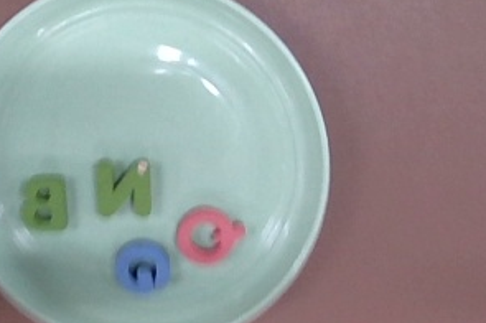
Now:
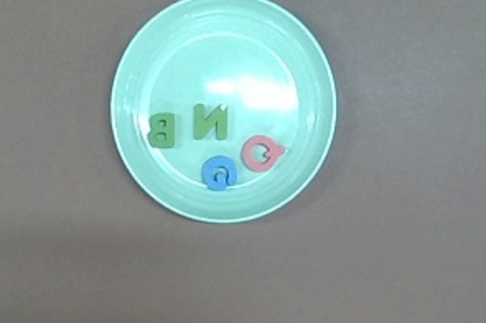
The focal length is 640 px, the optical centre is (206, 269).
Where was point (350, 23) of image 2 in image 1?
[349, 18]
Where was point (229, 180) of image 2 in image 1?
[160, 279]
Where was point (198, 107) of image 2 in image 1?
[102, 165]
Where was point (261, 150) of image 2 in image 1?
[208, 229]
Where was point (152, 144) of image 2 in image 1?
[29, 226]
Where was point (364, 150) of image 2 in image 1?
[372, 223]
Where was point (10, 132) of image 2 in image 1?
out of view
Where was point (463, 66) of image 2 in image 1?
out of view
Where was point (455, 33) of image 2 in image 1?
out of view
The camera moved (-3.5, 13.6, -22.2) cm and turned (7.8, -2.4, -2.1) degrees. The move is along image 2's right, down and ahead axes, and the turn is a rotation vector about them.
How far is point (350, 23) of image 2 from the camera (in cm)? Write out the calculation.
In image 1: (349, 18)
Lens distortion: small
Without the rotation = (349, 18) rotated by (-7.8, 2.4, 2.1) degrees = (378, 118)
Parallax in y = 118 - 23 = 95 px
Pixels from centre = 118 - 269 = -151 px
Depth = (focal length × move down - pixels from centre × move ahead) / parallax = (640 × 13.6 - (-151) × (-22.2)) / 95 = (8704 - 3352.2) / 95 = 5351.8 / 95 = 56.3 cm
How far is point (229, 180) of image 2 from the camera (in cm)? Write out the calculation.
In image 1: (160, 279)
Lens distortion: small
Without the rotation = (160, 279) rotated by (-7.8, 2.4, 2.1) degrees = (185, 366)
Parallax in y = 366 - 180 = 186 px
Pixels from centre = 366 - 269 = 97 px
Depth = (focal length × move down - pixels from centre × move ahead) / parallax = (640 × 13.6 - 97 × (-22.2)) / 186 = (8704 - (-2153.4)) / 186 = 10857.4 / 186 = 58.4 cm
